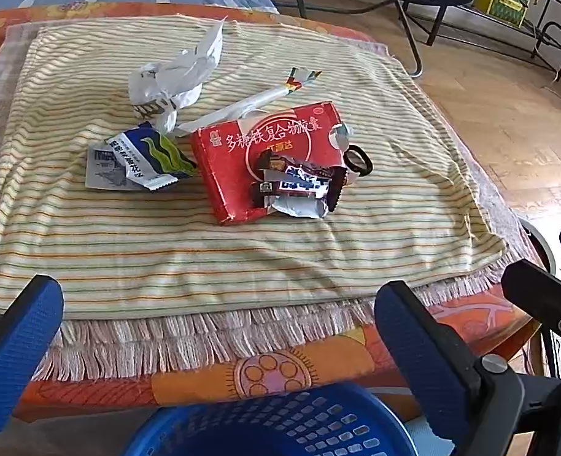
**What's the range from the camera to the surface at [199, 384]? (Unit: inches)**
9.1 in

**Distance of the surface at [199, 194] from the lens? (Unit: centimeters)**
31.7 cm

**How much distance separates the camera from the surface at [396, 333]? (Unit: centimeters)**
10.5 cm

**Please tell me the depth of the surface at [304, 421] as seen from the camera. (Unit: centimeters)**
38.6 cm

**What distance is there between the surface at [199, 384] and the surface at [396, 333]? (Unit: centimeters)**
16.9 cm

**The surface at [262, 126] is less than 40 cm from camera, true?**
yes

